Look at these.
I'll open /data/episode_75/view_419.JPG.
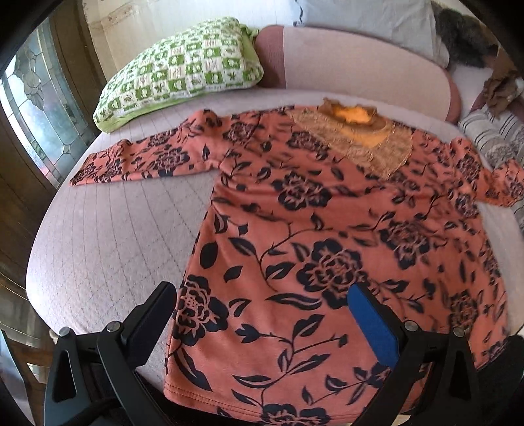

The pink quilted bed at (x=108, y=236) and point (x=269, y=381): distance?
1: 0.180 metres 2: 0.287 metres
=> 2: 0.287 metres
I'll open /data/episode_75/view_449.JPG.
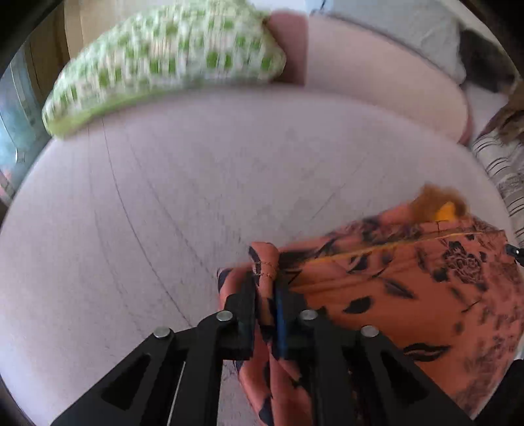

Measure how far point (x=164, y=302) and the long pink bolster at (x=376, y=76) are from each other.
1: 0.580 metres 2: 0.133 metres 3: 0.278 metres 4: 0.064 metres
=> 1: 0.580 metres
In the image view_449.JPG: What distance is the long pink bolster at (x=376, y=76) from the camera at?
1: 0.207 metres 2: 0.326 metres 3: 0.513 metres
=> 2: 0.326 metres
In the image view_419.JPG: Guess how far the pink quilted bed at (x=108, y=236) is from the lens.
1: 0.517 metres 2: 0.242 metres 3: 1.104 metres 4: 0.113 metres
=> 2: 0.242 metres
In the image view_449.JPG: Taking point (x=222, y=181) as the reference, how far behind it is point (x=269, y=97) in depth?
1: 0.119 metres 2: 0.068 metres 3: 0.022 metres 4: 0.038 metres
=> 1: 0.119 metres
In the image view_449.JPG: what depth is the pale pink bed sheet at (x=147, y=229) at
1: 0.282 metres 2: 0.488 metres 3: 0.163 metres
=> 3: 0.163 metres
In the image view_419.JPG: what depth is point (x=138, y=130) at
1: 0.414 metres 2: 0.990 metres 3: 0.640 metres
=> 1: 0.414 metres
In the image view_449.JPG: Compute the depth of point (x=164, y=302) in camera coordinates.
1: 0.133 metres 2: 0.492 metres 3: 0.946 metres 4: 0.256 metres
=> 1: 0.133 metres
